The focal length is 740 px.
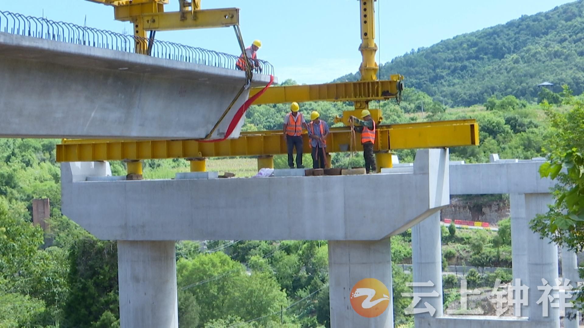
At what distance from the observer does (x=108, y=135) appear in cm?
1277

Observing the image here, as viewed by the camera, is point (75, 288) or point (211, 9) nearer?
point (211, 9)

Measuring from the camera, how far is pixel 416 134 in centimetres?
1623

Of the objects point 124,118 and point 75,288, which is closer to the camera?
point 124,118

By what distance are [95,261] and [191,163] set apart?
77.4ft

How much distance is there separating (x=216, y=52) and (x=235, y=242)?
63701 mm

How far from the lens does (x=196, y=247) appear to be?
236 feet

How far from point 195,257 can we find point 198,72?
172ft

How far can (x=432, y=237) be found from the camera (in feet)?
104

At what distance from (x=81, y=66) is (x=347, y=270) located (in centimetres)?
704

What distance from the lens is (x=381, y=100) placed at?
729 inches

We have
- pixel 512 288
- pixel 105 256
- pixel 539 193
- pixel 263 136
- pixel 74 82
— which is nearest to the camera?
pixel 74 82

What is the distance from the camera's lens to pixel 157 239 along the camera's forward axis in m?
16.9

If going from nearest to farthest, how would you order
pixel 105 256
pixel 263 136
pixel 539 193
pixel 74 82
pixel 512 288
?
pixel 74 82 → pixel 263 136 → pixel 539 193 → pixel 512 288 → pixel 105 256

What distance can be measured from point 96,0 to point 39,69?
5.96 meters

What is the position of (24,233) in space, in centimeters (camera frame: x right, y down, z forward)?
(-1449, 378, 3984)

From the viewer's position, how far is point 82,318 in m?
38.7

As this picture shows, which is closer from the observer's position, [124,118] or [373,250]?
[124,118]

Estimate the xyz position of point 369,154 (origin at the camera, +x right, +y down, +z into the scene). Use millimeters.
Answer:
(1746, -222, 16531)

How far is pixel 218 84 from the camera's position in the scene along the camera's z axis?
49.1 feet

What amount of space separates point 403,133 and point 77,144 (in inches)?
317

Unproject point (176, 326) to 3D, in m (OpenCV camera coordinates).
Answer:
(-2.84, 4.02, 18.17)

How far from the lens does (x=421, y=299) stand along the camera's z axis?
34281 mm
